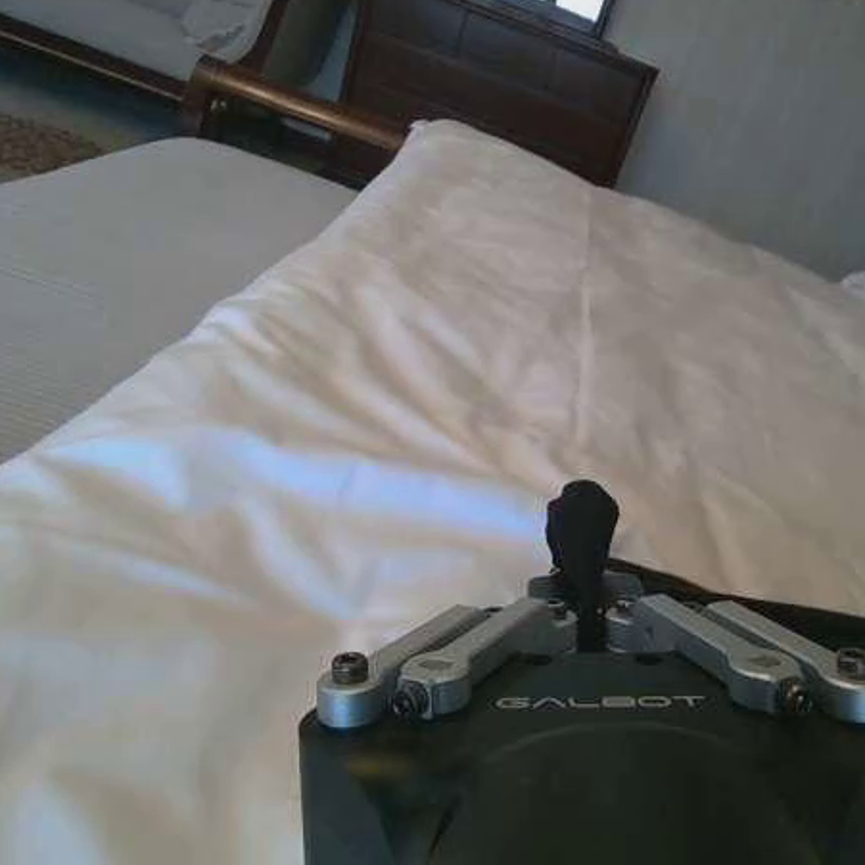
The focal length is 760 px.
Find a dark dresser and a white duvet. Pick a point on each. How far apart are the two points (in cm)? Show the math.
Dark dresser: at (438, 50), depth ≈ 289.7 cm
White duvet: at (334, 467), depth ≈ 42.3 cm
Offset across the image ≈ 145.6 cm
Depth offset = 289.7 - 42.3 = 247.4 cm
Straight-line distance = √(offset across the image² + depth offset²) = √(145.6² + 247.4²) = 287.1 cm
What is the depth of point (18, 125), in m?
2.517
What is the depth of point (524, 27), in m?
2.849
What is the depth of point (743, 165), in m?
3.500
